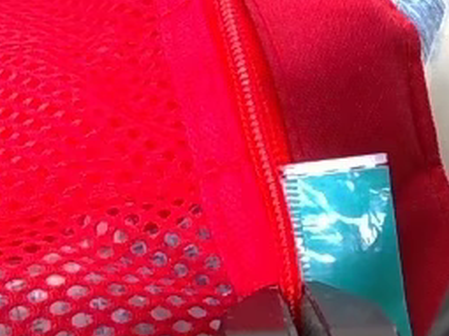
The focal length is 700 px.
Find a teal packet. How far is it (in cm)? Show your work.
Position in the image: (342, 231)
Edges: (300, 263), (398, 250)
Apparent size = sqrt((398 - 300)**2 + (263 - 250)**2) = 99 px
Actual size ~ 1.6 cm
Distance = focal length * actual size / apparent size = 700 * 1.6 / 99 = 11.3 cm
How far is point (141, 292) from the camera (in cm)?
11.3
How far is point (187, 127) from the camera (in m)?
0.128
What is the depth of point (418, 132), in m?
0.154
